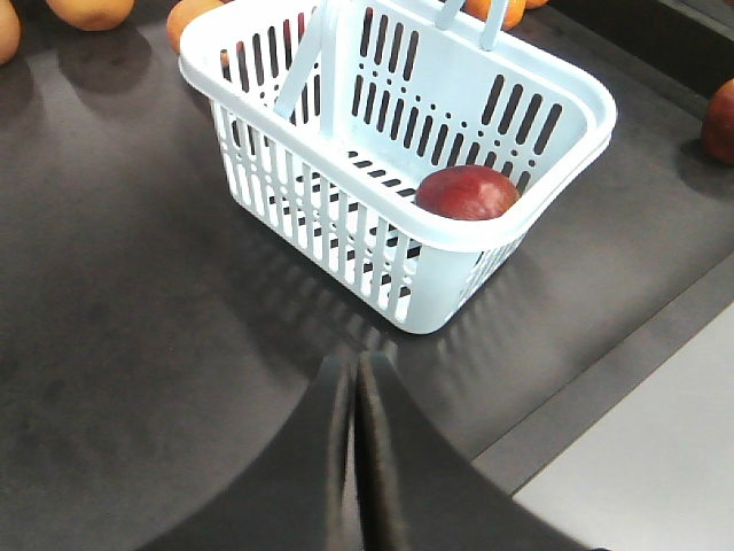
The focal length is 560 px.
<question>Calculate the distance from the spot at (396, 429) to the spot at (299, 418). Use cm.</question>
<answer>Approx. 1.5 centimetres</answer>
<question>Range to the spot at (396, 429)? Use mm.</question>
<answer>Approx. 84 millimetres</answer>
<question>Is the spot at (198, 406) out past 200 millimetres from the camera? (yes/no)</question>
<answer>Yes</answer>
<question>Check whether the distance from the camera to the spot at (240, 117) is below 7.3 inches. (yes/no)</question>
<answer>No</answer>
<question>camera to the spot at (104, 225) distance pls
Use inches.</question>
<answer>Approx. 18.6 inches</answer>
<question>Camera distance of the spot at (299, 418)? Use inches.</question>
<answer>Approx. 3.4 inches</answer>
